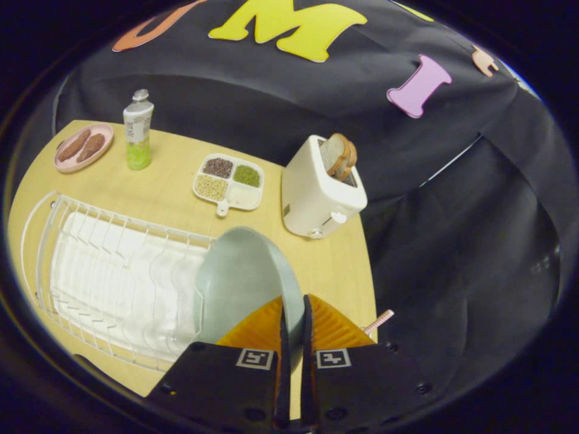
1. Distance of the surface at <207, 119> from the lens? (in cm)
It's roughly 50.9 cm from the lens.
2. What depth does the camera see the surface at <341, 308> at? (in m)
Roughly 0.407 m from the viewpoint.
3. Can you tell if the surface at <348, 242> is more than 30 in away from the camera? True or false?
false
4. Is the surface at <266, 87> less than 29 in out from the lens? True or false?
true
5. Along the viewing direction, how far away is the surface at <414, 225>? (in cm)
The camera is 74.1 cm from the surface at <414, 225>.
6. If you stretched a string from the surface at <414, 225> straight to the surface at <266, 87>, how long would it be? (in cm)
They're about 83.8 cm apart.
